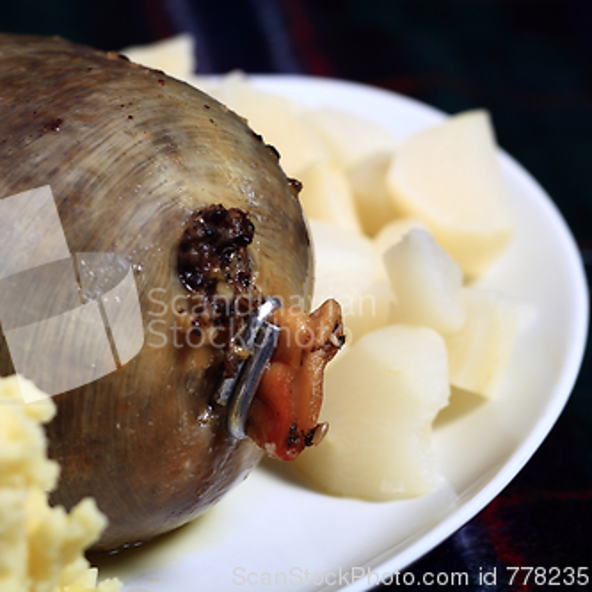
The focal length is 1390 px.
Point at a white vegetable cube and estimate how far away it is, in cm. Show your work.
Position in the image: (381, 416)
Edge pixels: (352, 496), (415, 328)
Apparent span = √((415 − 352)² + (496 − 328)²) = 179 px
True span ≈ 3.4 cm
Distance = focal length × true span ÷ apparent span = 1390 × 3.4 ÷ 179 = 26.4 cm
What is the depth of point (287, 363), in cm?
23.0
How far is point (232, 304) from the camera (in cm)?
22.9
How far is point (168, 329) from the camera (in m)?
0.226
